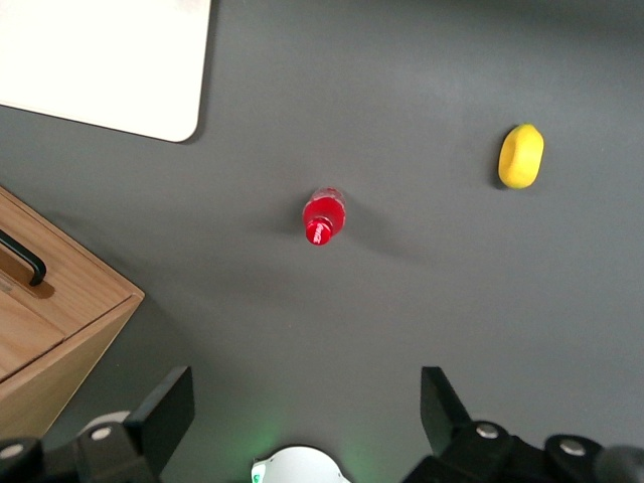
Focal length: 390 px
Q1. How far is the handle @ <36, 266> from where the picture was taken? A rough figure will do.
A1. 492 mm.

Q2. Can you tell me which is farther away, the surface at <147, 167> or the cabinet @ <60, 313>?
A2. The surface at <147, 167>.

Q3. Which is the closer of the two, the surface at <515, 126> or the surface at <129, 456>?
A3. The surface at <129, 456>.

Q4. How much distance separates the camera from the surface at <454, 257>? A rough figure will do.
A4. 595 mm.

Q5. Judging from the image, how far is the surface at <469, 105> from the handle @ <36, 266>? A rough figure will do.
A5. 613 mm.

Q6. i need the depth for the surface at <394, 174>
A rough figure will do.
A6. 567 mm.

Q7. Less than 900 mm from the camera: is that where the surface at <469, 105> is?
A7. Yes.

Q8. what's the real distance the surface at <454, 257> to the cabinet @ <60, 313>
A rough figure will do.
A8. 555 mm.

